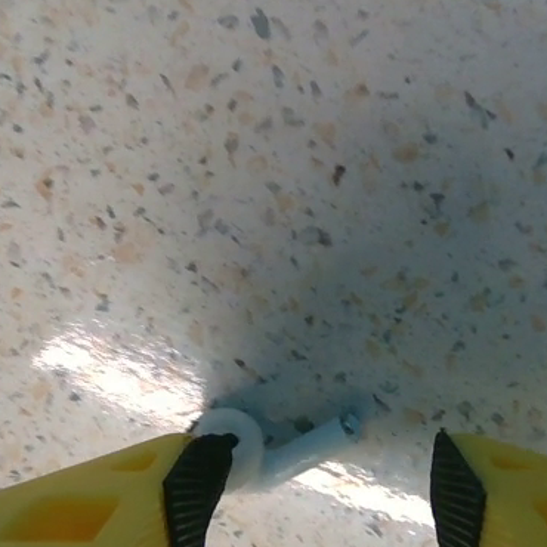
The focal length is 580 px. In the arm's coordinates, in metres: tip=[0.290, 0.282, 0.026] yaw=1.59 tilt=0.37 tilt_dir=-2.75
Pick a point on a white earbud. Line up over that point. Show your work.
White earbud: at (297, 444)
Going straight down, the gripper lands at: (331, 420)
Gap right in the picture ~ -0.006 m
Gap up in the picture ~ -0.005 m
Picture right, in the arm's axes = (cos(yaw), sin(yaw)) = (cos(1.59), sin(1.59)) = (-0.019, 1.000)
Picture up, in the arm's axes = (-sin(yaw), cos(yaw)) = (-1.000, -0.019)
Move = gap right * picture right + gap up * picture up = -0.006 * (-0.019, 1.000) + (-0.005) * (-1.000, -0.019) = (0.005, -0.006) m
Goal = tip + move = (0.290, 0.282) + (0.005, -0.006) = (0.295, 0.276) m
Length of the move = sqrt(0.005**2 + (-0.006)**2) = 0.008 m
Lined up before moving (within 0.02 m)? 0.008 < 0.02, so yes
